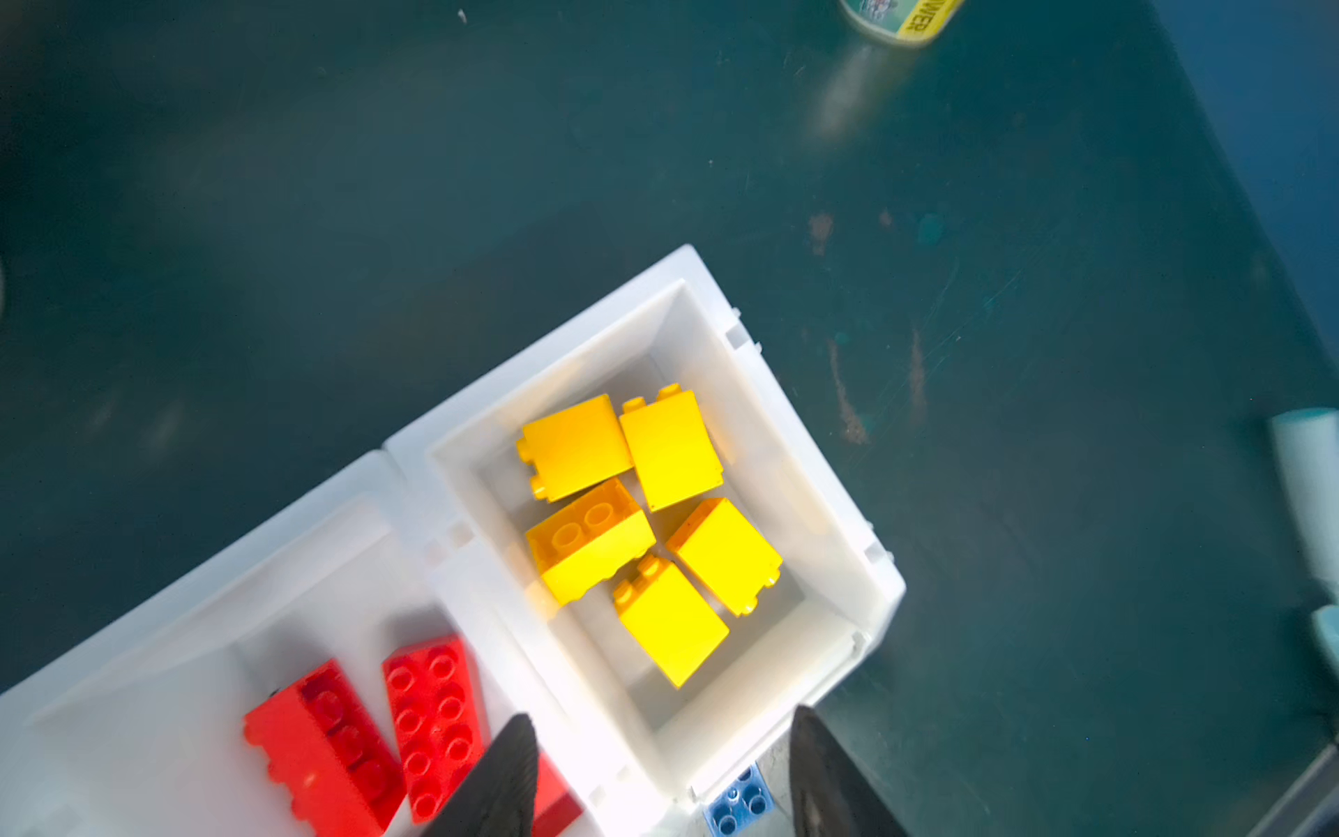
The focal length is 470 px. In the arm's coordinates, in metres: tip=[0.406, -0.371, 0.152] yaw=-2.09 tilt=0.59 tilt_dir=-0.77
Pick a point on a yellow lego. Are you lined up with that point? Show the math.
Yellow lego: at (667, 614)
Spot straight below the gripper: (616, 598)
Gap right in the picture ≈ 0.021 m
Gap up in the picture ≈ -0.006 m
Picture right, in the arm's axes = (cos(yaw), sin(yaw)) = (cos(-2.09), sin(-2.09)) = (-0.496, -0.868)
Picture up, in the arm's axes = (-sin(yaw), cos(yaw)) = (0.868, -0.496)
Move = gap right × picture right + gap up × picture up = 0.021 × (-0.496, -0.868) + (-0.006) × (0.868, -0.496) = (-0.016, -0.015) m
Target = tip + move = (0.406, -0.371) + (-0.016, -0.015) = (0.390, -0.386) m
Distance to move = √((-0.016)² + (-0.015)²) = 0.022 m
Lined up (within 0.02 m)? 0.022 ≥ 0.02, so no
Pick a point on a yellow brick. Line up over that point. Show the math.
Yellow brick: at (574, 446)
Spot straight below the gripper: (616, 598)
Gap right in the picture ≈ -0.019 m
Gap up in the picture ≈ 0.059 m
Picture right, in the arm's axes = (cos(yaw), sin(yaw)) = (cos(-2.09), sin(-2.09)) = (-0.496, -0.868)
Picture up, in the arm's axes = (-sin(yaw), cos(yaw)) = (0.868, -0.496)
Move = gap right × picture right + gap up × picture up = -0.019 × (-0.496, -0.868) + 0.059 × (0.868, -0.496) = (0.061, -0.013) m
Target = tip + move = (0.406, -0.371) + (0.061, -0.013) = (0.467, -0.384) m
Distance to move = √(0.061² + (-0.013)²) = 0.062 m
Lined up already (within 0.02 m)? 0.062 ≥ 0.02, so no
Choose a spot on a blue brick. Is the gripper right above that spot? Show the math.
Blue brick: at (741, 806)
Spot straight below the gripper: (616, 598)
Gap right in the picture ≈ 0.059 m
Gap up in the picture ≈ -0.093 m
Picture right, in the arm's axes = (cos(yaw), sin(yaw)) = (cos(-2.09), sin(-2.09)) = (-0.496, -0.868)
Picture up, in the arm's axes = (-sin(yaw), cos(yaw)) = (0.868, -0.496)
Move = gap right × picture right + gap up × picture up = 0.059 × (-0.496, -0.868) + (-0.093) × (0.868, -0.496) = (-0.110, -0.005) m
Target = tip + move = (0.406, -0.371) + (-0.110, -0.005) = (0.296, -0.376) m
Distance to move = √((-0.110)² + (-0.005)²) = 0.110 m
Lined up (within 0.02 m)? 0.110 ≥ 0.02, so no
